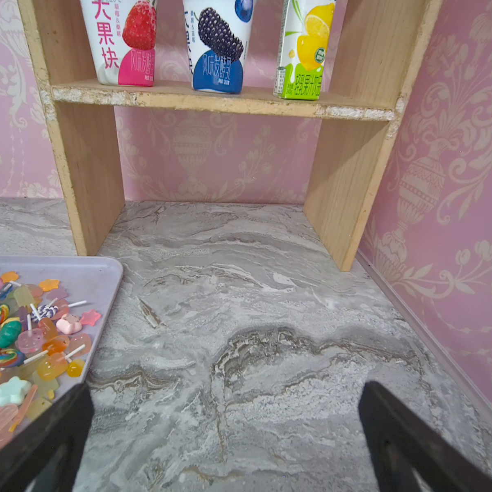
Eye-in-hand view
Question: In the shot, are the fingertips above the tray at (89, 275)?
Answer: No.

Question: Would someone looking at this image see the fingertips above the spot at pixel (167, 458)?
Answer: Yes.

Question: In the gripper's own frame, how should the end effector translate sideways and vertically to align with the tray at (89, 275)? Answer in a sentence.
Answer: The gripper should go 18.2 centimetres to the left and 11.7 centimetres down.

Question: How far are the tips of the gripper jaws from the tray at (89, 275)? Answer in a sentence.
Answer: The gap from the gripper tips to the tray is around 33.1 centimetres.

